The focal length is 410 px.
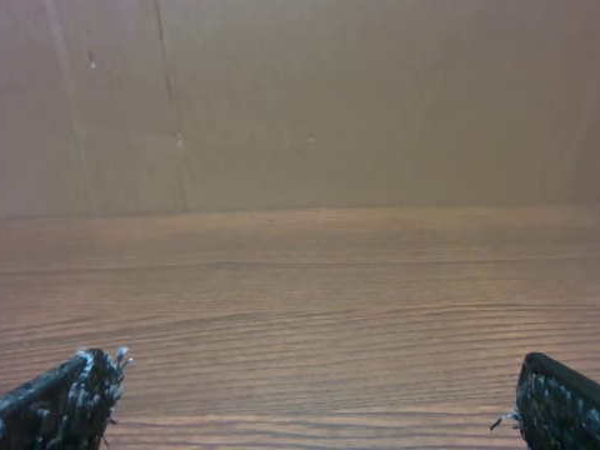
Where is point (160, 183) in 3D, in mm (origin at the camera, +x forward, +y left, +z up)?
(630, 211, 64)

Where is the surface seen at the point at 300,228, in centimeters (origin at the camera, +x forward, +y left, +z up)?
(58.2, -0.2, -0.4)

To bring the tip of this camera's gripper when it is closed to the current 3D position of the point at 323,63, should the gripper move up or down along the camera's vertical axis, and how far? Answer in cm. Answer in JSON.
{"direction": "up", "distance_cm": 25.6}

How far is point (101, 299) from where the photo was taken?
0.445 m

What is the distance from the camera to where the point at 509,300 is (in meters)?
0.410

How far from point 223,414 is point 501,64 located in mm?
552

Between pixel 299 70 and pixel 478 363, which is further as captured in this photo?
pixel 299 70

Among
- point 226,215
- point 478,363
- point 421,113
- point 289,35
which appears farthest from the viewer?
point 226,215

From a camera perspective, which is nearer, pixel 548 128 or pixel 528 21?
pixel 528 21

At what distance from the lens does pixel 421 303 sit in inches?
16.24

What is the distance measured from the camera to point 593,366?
32.3 centimetres

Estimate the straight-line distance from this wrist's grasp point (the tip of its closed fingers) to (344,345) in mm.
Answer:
281

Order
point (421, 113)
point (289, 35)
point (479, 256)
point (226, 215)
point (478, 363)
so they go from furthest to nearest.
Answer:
1. point (226, 215)
2. point (421, 113)
3. point (289, 35)
4. point (479, 256)
5. point (478, 363)

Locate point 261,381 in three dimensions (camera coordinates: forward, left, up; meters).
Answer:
(0.330, 0.030, -0.127)

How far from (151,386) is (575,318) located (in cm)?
39.3

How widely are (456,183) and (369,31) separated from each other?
0.260 metres

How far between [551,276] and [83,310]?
0.510 m

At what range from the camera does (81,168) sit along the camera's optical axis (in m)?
0.623

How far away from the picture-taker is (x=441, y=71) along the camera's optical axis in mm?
551

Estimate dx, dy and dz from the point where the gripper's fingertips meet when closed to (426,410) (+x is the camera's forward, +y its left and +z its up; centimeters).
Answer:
(20.1, -8.9, -10.4)

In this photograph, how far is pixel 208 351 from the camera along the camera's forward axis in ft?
1.197

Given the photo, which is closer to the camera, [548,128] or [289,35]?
[289,35]

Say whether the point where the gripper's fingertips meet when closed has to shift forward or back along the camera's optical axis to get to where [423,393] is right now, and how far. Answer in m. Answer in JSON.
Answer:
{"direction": "forward", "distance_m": 0.217}

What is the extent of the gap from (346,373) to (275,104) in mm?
388

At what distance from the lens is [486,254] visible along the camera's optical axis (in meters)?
0.495

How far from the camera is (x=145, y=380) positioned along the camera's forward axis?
339 millimetres

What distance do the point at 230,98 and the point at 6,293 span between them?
35.8 centimetres
